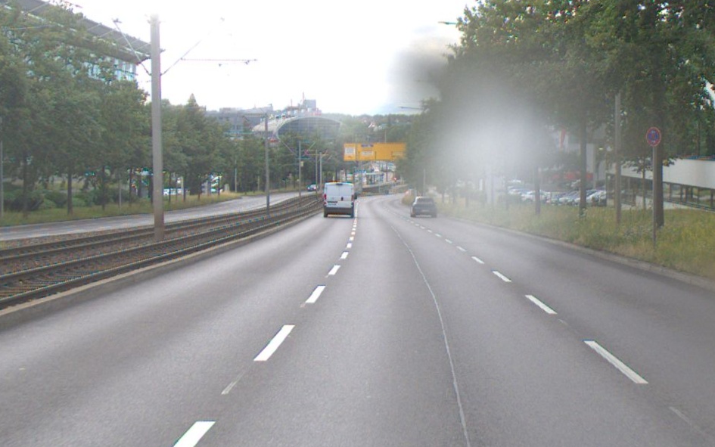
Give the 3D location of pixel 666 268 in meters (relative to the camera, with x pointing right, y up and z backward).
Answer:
(6.12, -0.86, -23.87)

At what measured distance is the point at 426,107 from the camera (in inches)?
3111

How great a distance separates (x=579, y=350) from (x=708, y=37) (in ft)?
56.4

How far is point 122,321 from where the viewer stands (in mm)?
14182

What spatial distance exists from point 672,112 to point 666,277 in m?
12.0

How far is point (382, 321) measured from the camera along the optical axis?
14.6m

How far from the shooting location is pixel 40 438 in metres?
7.73

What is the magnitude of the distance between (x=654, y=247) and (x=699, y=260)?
2.61 meters

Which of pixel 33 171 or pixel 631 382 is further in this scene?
pixel 33 171

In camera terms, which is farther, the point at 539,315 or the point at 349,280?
the point at 349,280

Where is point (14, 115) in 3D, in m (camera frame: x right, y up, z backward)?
(-18.70, 5.68, -68.25)

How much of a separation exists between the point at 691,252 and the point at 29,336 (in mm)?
15179

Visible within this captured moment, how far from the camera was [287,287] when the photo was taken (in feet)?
63.6

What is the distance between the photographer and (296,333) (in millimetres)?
13310

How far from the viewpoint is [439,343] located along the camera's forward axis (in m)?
12.6

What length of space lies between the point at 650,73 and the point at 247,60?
51.3ft

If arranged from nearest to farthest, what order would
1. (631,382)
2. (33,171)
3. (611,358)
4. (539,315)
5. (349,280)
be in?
(631,382) → (611,358) → (539,315) → (349,280) → (33,171)

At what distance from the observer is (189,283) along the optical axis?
65.2 ft

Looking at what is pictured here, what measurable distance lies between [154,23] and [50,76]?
40.3 metres

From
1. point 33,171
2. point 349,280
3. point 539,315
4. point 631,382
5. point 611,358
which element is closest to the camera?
point 631,382

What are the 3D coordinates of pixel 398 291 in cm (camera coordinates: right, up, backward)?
(65, -101, -1921)

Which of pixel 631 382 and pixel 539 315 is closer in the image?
pixel 631 382

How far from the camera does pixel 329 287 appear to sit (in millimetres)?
19665
